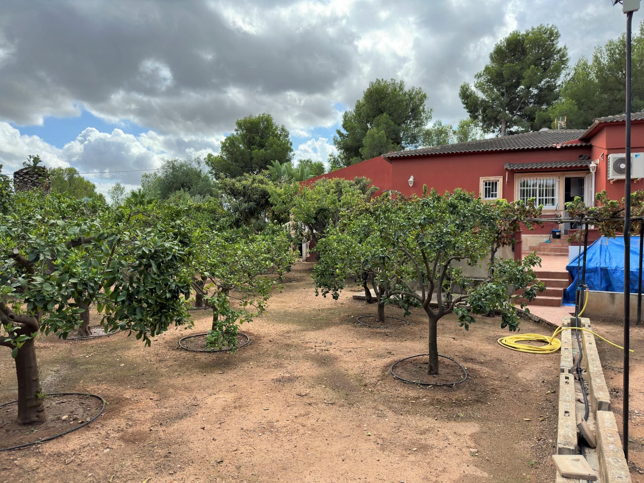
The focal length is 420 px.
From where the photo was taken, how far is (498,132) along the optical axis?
32.7 m

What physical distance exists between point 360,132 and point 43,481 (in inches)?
1279

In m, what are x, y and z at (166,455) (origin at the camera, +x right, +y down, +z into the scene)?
(-1.49, 2.04, 4.04)

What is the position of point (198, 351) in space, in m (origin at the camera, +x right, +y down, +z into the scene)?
(-2.11, 1.88, 7.23)

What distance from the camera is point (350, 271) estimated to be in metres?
8.38

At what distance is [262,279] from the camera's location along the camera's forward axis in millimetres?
7176

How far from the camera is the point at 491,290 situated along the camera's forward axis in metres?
5.15

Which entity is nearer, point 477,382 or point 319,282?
point 477,382

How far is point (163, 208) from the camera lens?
16.5 ft

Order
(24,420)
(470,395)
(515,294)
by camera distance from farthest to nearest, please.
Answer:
(515,294), (470,395), (24,420)

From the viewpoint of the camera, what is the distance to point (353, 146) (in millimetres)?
34188

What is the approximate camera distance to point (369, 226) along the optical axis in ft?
25.5

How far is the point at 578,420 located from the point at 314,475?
2861mm

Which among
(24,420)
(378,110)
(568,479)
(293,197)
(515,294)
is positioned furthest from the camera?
(378,110)

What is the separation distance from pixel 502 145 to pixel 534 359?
14554 millimetres

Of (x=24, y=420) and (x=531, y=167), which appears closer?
(x=24, y=420)

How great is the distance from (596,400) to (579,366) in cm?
185

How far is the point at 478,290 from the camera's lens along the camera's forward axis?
5277mm

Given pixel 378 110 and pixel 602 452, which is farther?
pixel 378 110

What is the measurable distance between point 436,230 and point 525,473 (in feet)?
8.96

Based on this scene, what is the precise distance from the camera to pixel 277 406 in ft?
16.9

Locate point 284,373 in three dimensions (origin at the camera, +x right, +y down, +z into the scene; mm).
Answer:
(-557, 1967, 6320)

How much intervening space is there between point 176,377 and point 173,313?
2.46 m
